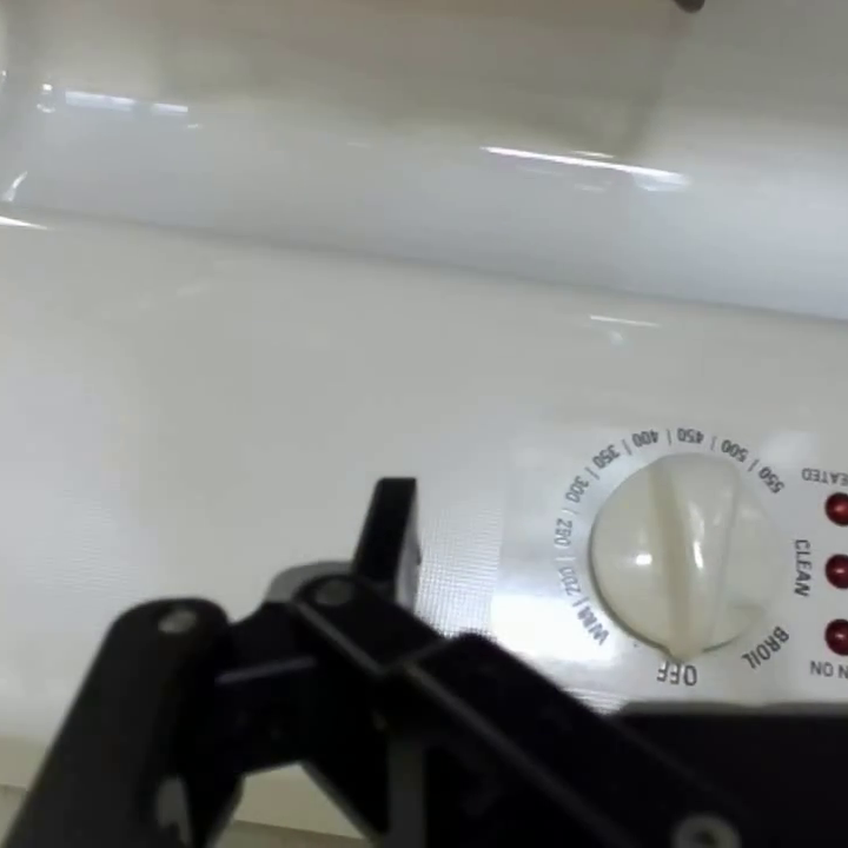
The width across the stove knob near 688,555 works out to 5.4 cm.
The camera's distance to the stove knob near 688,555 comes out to 23.1 cm.
